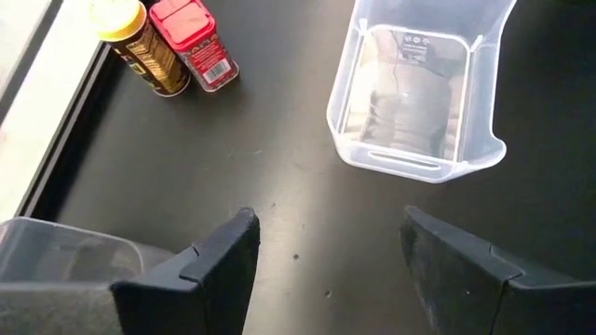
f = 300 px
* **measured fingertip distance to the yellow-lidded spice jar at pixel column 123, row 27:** 0.27 m
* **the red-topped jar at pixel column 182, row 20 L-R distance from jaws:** left: 0.12 m
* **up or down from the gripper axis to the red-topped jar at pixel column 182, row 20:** up
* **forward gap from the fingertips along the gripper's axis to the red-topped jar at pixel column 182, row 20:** 0.22 m
